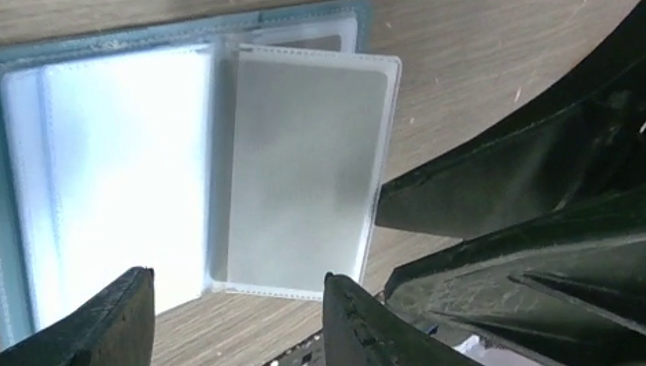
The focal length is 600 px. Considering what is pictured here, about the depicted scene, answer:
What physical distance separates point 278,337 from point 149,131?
14.9cm

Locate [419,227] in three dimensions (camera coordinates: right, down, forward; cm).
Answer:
(3.3, 1.6, 21.5)

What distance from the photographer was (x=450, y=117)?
33.0 cm

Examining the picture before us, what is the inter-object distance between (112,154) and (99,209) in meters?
0.018

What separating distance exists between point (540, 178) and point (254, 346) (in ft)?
0.486

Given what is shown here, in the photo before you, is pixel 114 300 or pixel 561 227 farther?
pixel 561 227

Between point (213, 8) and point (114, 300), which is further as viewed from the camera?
point (213, 8)

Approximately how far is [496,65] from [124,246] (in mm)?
240

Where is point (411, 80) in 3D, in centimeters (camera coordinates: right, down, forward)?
(4.0, -4.8, 28.8)

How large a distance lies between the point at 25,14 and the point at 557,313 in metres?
0.168

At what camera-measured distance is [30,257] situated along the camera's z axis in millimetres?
165

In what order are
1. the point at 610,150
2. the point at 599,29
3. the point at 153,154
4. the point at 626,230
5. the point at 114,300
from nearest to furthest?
the point at 114,300, the point at 626,230, the point at 153,154, the point at 610,150, the point at 599,29

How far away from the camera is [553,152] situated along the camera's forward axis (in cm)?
20.3

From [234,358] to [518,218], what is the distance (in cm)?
13.9

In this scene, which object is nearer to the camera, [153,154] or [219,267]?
[153,154]

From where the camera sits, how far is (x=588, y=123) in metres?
0.198

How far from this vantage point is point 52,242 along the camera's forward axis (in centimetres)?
16.8

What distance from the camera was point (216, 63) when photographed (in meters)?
0.190

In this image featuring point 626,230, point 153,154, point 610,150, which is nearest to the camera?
point 626,230

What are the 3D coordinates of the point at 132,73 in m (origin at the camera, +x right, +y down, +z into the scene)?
(-0.056, -0.032, 0.169)

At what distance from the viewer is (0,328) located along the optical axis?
0.169 m

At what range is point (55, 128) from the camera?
156 mm

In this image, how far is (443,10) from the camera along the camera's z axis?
284mm
